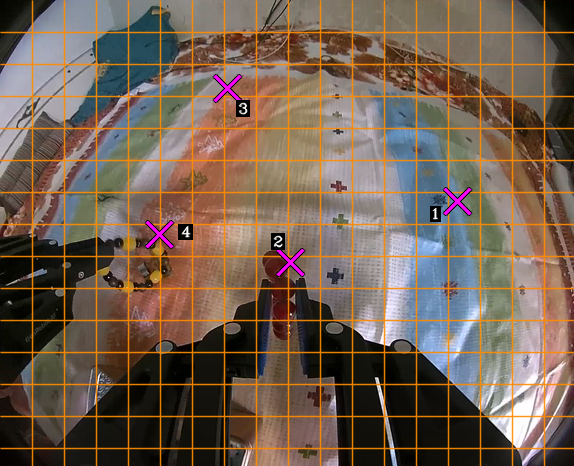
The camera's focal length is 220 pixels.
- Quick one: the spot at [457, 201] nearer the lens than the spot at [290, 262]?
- no
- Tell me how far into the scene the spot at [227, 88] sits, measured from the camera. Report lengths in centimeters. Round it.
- 39 cm
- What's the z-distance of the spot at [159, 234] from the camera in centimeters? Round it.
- 23 cm
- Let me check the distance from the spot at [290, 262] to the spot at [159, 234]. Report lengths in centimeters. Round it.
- 16 cm
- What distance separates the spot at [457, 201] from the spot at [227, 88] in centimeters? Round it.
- 48 cm
